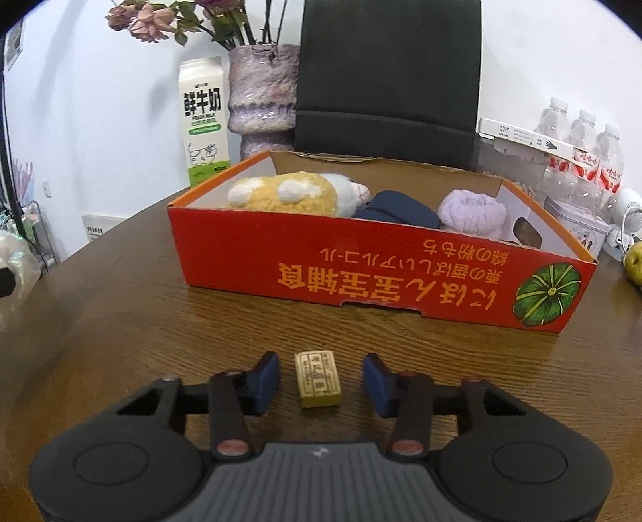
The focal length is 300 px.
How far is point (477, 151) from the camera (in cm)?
32.9
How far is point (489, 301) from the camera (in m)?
0.19
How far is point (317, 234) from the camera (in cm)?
18.2
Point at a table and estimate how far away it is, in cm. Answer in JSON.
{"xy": [120, 313], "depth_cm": 20.5}
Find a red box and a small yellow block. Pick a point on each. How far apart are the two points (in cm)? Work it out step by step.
Red box: at (381, 277), depth ~ 19.3 cm
Small yellow block: at (318, 380), depth ~ 15.1 cm
Gap in the image plane ~ 6.8 cm
Depth gap = 19.3 - 15.1 = 4.2 cm
Distance = sqrt(gap in the image plane**2 + depth gap**2) = sqrt(6.8**2 + 4.2**2) = 8.0 cm
